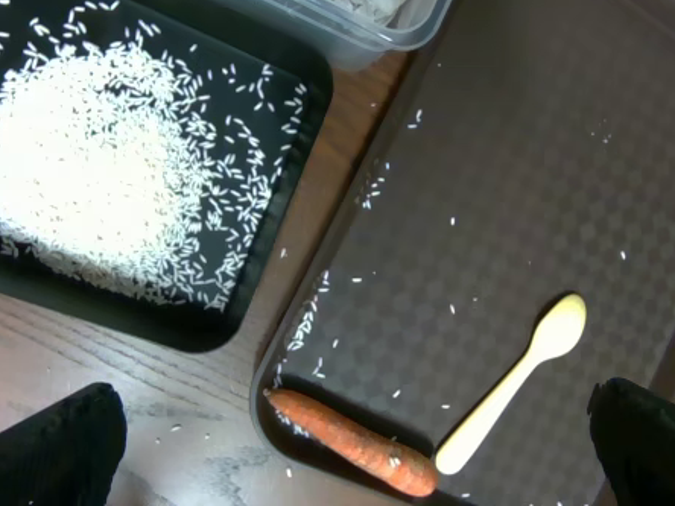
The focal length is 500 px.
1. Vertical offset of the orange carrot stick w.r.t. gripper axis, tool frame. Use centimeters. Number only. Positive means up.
-20.5
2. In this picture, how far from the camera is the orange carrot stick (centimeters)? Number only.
32.5
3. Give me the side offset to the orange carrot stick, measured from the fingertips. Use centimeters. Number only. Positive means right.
+2.4
